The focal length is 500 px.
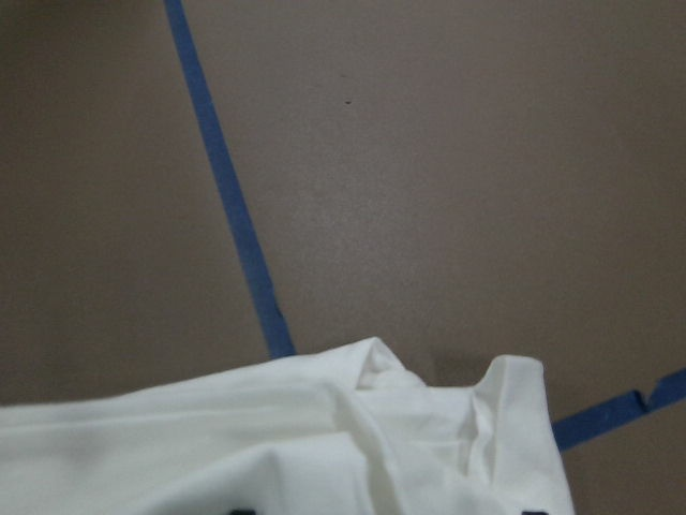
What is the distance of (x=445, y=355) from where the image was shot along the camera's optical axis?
0.644ft

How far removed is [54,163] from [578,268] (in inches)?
9.67

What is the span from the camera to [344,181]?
238mm

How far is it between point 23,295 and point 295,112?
0.15 metres

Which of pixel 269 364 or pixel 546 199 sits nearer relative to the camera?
pixel 269 364

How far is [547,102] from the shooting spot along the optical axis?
0.28m

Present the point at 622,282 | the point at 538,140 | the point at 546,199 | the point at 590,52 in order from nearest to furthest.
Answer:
the point at 622,282, the point at 546,199, the point at 538,140, the point at 590,52

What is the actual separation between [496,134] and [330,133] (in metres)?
0.09

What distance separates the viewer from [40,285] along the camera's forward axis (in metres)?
0.20

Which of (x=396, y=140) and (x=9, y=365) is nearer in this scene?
(x=9, y=365)

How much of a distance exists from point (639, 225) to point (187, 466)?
224 millimetres

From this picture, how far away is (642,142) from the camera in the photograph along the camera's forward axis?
0.880ft

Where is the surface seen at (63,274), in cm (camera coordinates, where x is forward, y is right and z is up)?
(20.3, -11.5, -0.7)

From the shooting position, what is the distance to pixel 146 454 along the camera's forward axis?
6.51 inches

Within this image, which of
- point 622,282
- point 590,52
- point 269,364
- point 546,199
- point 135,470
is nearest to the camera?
point 135,470

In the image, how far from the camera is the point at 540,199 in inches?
9.52

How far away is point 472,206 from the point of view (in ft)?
0.77

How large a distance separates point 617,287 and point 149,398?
0.20 m

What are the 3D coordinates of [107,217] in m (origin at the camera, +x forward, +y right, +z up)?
(0.218, -0.104, 0.017)

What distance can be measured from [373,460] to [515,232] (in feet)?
0.41

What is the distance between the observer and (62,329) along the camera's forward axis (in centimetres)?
19.0

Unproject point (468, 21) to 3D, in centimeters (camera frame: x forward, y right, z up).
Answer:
(31.1, 7.8, 14.7)

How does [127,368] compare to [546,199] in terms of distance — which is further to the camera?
[546,199]
